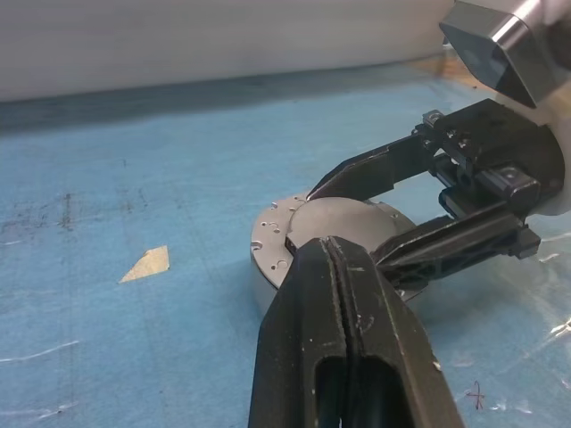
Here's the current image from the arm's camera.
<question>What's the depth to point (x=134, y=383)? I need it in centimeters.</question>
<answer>16.0</answer>
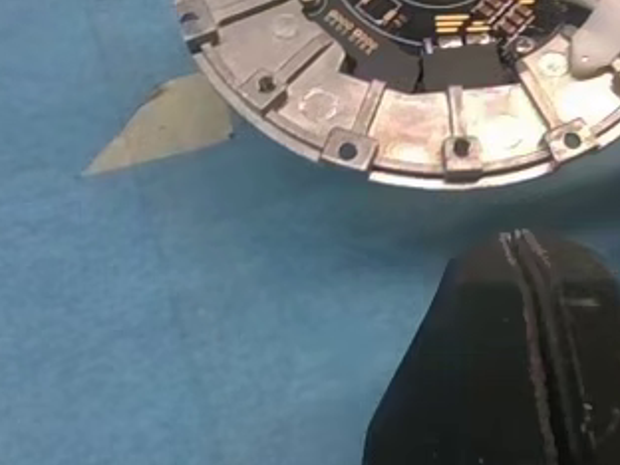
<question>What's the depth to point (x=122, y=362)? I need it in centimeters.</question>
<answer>13.6</answer>
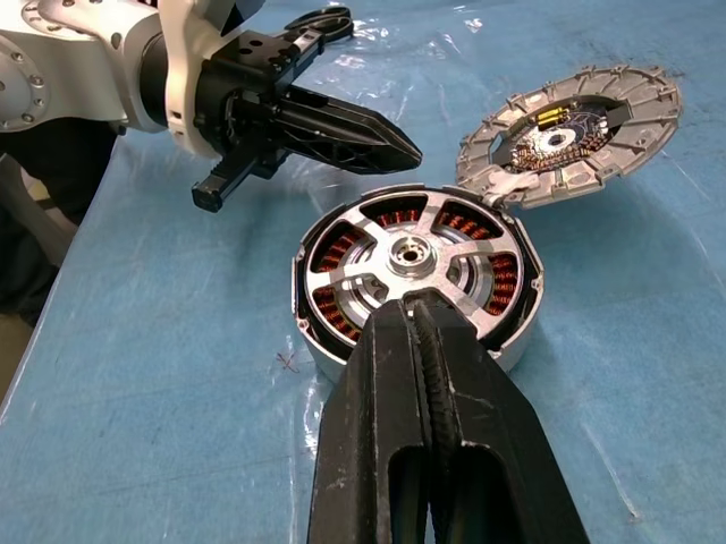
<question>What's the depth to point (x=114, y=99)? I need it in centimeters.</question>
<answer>22.1</answer>
